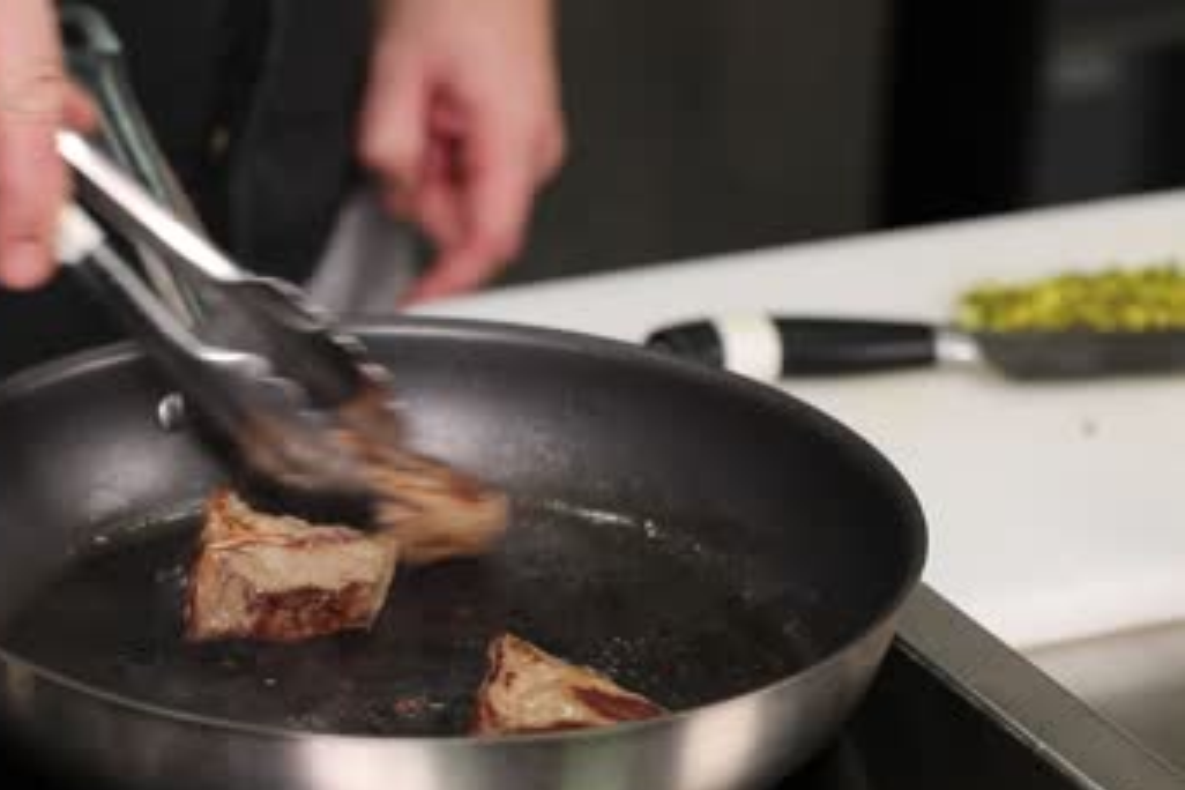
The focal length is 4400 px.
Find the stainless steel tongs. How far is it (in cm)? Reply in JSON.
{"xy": [223, 337], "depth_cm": 124.7}
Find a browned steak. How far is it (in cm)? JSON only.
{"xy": [549, 694], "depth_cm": 108.8}
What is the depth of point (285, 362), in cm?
122.5
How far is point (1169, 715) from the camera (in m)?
1.280
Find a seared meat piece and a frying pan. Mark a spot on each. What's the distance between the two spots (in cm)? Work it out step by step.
Seared meat piece: pixel (282, 576), depth ~ 114.9 cm
Frying pan: pixel (379, 715), depth ~ 113.0 cm
Difference in the image plane ~ 4.3 cm
Depth difference = 114.9 - 113.0 = 1.9 cm
Straight-line distance = sqrt(difference in the image plane**2 + depth difference**2) = sqrt(4.3**2 + 1.9**2) = 4.7 cm
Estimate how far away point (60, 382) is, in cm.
124.3
